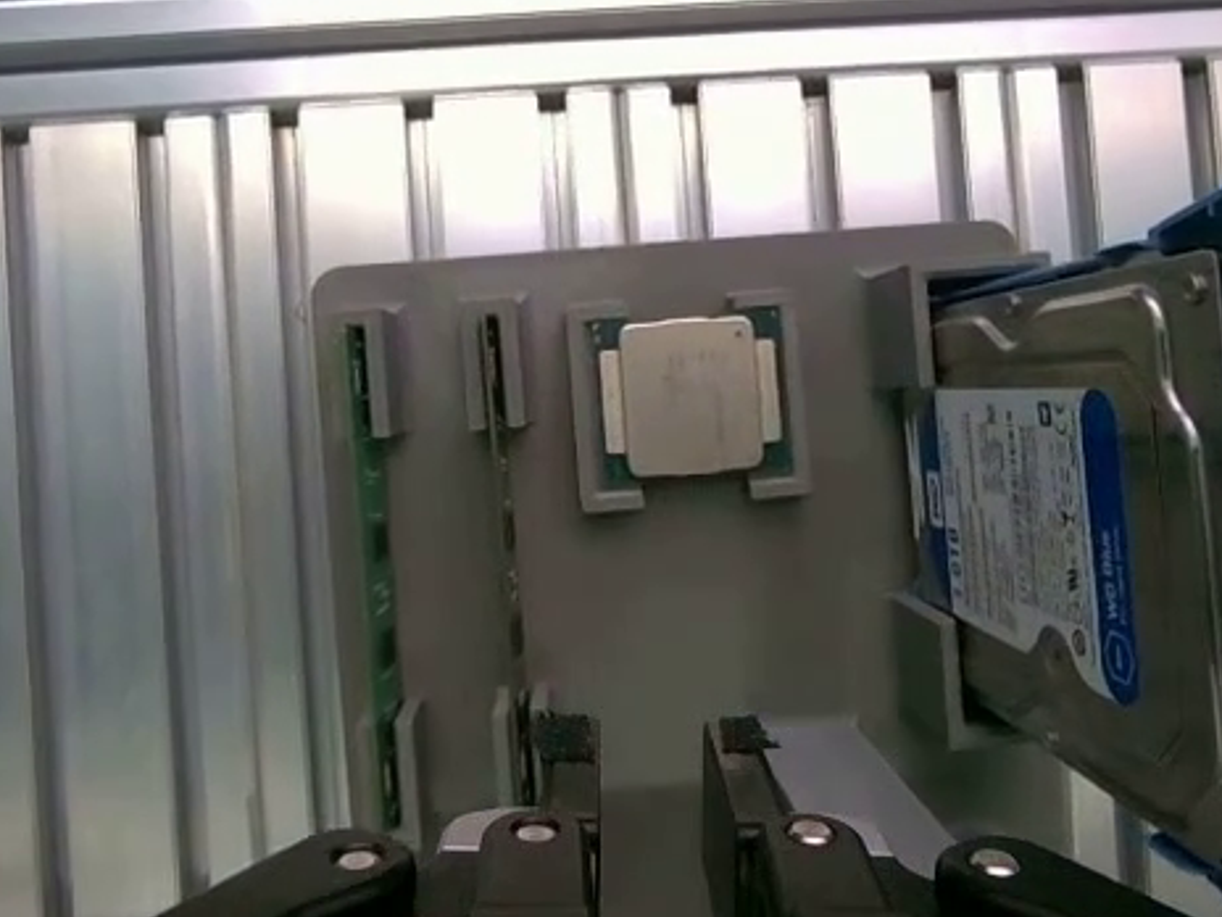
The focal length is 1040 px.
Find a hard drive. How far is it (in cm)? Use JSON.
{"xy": [1157, 578], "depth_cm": 17.7}
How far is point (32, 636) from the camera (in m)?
0.301
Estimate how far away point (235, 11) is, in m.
0.308
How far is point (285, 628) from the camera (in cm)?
30.4
